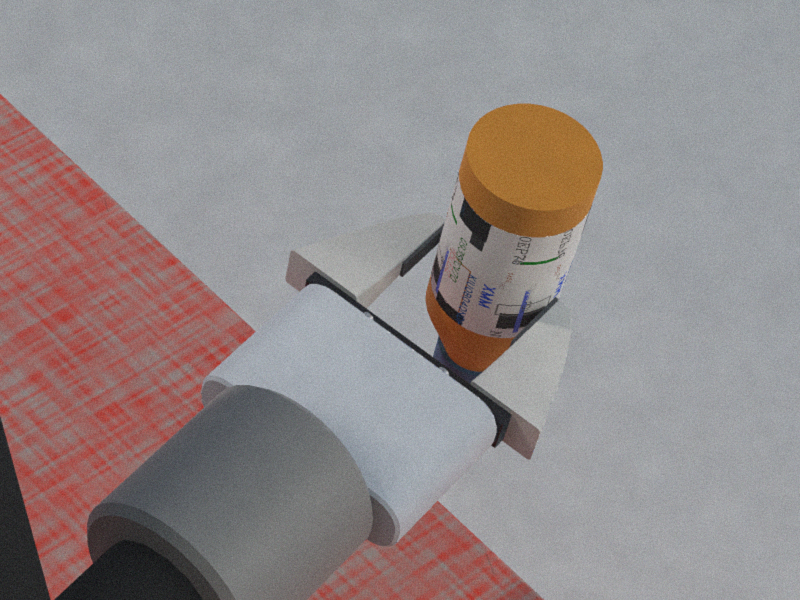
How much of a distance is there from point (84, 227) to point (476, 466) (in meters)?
0.978

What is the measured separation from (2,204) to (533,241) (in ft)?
1.126

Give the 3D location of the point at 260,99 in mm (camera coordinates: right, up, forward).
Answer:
(-134, 193, 2361)

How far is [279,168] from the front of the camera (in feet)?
7.525

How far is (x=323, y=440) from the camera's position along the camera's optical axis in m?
0.808

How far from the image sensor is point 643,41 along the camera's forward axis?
95.38 inches

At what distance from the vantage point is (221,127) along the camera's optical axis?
233.3 centimetres

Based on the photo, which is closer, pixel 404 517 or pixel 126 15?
pixel 404 517

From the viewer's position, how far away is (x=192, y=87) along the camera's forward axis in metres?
2.372

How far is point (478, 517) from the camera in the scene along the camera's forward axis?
78.99 inches

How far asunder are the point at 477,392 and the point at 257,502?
0.352 feet

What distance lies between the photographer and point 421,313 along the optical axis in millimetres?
2165

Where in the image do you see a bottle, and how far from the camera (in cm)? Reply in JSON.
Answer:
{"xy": [509, 231], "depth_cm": 85.3}

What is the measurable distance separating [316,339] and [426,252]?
7.1cm

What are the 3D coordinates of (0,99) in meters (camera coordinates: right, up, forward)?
(-0.189, 0.095, 1.162)

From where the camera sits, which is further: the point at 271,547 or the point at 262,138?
the point at 262,138

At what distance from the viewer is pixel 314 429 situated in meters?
0.808

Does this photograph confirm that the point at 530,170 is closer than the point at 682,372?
Yes
